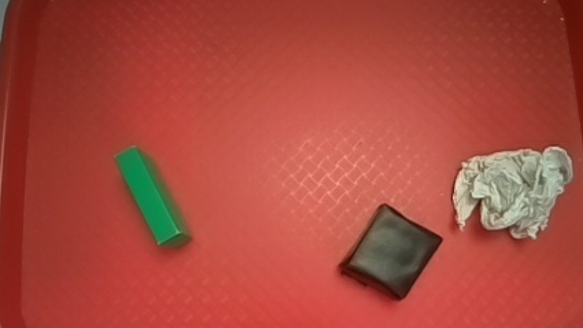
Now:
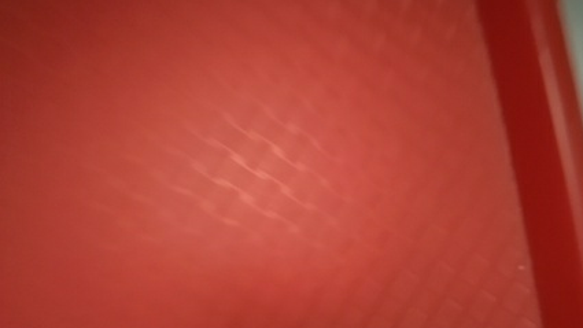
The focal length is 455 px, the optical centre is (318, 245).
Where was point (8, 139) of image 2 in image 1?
[356, 68]
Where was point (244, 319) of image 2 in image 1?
[447, 163]
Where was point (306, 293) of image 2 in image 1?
[476, 157]
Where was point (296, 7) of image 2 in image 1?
[486, 36]
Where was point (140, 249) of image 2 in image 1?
[407, 124]
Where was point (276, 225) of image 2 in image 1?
[466, 125]
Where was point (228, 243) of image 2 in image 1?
[444, 129]
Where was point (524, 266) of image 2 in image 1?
[577, 167]
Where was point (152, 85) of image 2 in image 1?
[421, 57]
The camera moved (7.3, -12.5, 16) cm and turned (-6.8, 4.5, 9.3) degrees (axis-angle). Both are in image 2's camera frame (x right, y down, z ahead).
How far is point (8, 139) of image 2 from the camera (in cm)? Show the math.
In image 1: (356, 68)
Lens distortion: too large to triangulate
Depth: about 13.1 cm
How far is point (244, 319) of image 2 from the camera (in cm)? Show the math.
In image 1: (447, 163)
Lens distortion: small
With the camera's turn undone = (447, 163) rotated by (6.8, -4.5, -9.3) degrees = (393, 91)
Shift in y = 91 - 319 = -228 px
Pixels from centre = 91 - 245 = -154 px
Depth = (focal length * move down - pixels from centre * move ahead) / shift = (455 * (-12.5) - (-154) * 16) / (-228) = (-5687.5 - (-2464)) / (-228) = -3223.5 / (-228) = 14.1 cm
